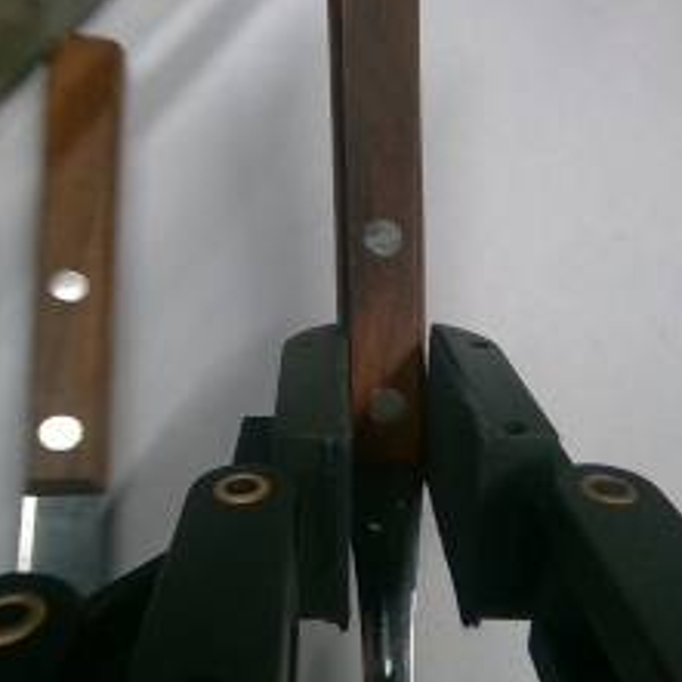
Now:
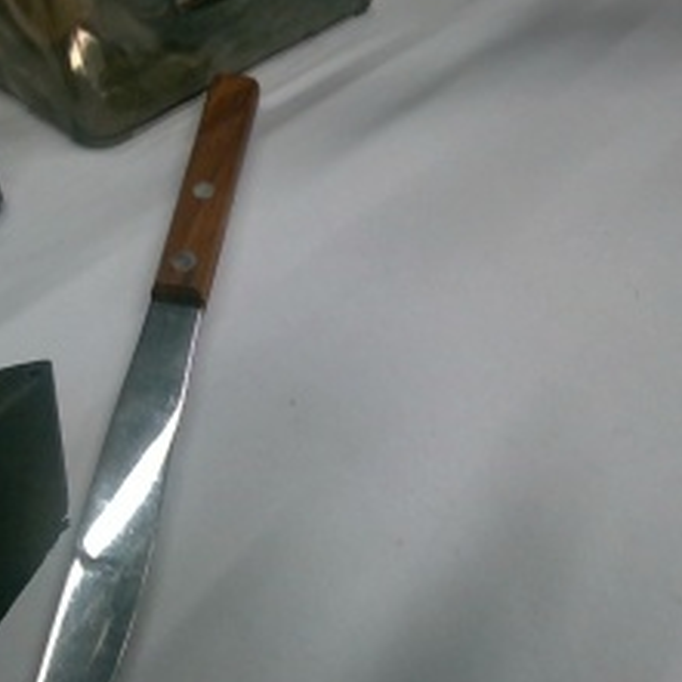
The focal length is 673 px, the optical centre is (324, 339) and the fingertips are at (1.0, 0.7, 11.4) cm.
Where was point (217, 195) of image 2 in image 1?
[93, 290]
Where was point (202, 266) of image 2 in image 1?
[90, 435]
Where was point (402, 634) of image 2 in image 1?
out of view
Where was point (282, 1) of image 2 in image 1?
out of view
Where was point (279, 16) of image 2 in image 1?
out of view
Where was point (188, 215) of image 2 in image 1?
[54, 338]
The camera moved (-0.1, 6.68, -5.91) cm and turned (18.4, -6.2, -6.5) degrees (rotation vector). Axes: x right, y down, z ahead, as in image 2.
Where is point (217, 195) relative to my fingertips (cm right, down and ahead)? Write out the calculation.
Same point in image 1: (93, 290)
Lens distortion: small
Corrected for the turn = (93, 290) rotated by (-18.4, 6.2, 6.5) degrees = (163, 486)
Shift in y = 486 - 195 = 291 px
Pixels from centre = 486 - 339 = 147 px
Depth = (focal length · move down - pixels from centre · move ahead) / shift = (673 · 6.68 - 147 · (-5.91)) / 291 = (4495.64 - (-868.77)) / 291 = 5364.41 / 291 = 18.4 cm
Right of the camera = (x - centre x) · depth / focal length = (217 - 324) · 18.4 / 673 = -2.9 cm
Down from the camera = (y - centre y) · depth / focal length = (195 - 339) · 18.4 / 673 = -3.9 cm
Offset = (right, down, depth) - fingertips = (-2.9, -3.9, 18.4) - (1.0, 0.7, 11.4) = (-3.9, -4.6, 7.0) cm
Would the fingertips close on that exact spot? no
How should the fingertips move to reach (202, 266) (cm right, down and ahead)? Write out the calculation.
Same point in image 1: (90, 435)
Lens distortion: small
Corrected for the turn = (90, 435) rotated by (-18.4, 6.2, 6.5) degrees = (128, 641)
Shift in y = 641 - 266 = 375 px
Pixels from centre = 641 - 339 = 302 px
Depth = (focal length · move down - pixels from centre · move ahead) / shift = (673 · 6.68 - 302 · (-5.91)) / 375 = (4495.64 - (-1784.82)) / 375 = 6280.46 / 375 = 16.7 cm
Right of the camera = (x - centre x) · depth / focal length = (202 - 324) · 16.7 / 673 = -3.0 cm
Down from the camera = (y - centre y) · depth / focal length = (266 - 339) · 16.7 / 673 = -1.8 cm
Offset = (right, down, depth) - fingertips = (-3.0, -1.8, 16.7) - (1.0, 0.7, 11.4) = (-4.0, -2.5, 5.3) cm
Would the fingertips close on that exact spot? no
